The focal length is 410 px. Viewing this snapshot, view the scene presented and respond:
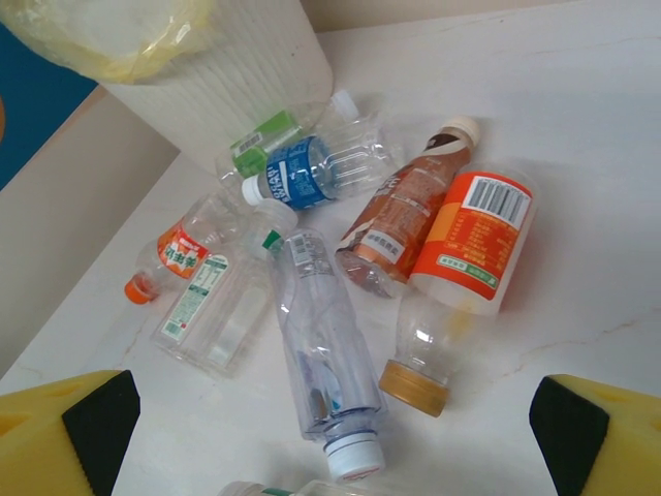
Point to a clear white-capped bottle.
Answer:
[331, 357]

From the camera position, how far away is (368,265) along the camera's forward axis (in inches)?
10.73

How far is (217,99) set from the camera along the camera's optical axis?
406mm

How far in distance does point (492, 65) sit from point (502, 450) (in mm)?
342

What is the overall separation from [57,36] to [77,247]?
35.2cm

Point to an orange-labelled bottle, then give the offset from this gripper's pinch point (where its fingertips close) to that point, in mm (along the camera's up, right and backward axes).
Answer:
[470, 254], offset (30, 81, -142)

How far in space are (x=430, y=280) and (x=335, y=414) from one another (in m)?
0.098

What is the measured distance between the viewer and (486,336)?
26.2 cm

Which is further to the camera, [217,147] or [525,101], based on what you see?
[217,147]

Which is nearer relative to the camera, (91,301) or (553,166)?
(553,166)

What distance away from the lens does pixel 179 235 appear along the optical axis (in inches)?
15.76

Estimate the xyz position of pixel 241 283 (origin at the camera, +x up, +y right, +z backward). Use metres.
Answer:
(-0.031, -0.077, -0.356)

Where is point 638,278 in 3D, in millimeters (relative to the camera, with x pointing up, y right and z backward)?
(-18, 184, -239)

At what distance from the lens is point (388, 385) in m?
0.237

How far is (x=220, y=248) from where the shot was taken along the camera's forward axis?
0.376m

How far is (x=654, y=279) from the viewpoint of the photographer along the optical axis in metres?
0.235

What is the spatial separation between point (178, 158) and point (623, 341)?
58.2cm

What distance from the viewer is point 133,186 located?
643 mm

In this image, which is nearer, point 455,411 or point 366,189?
point 455,411
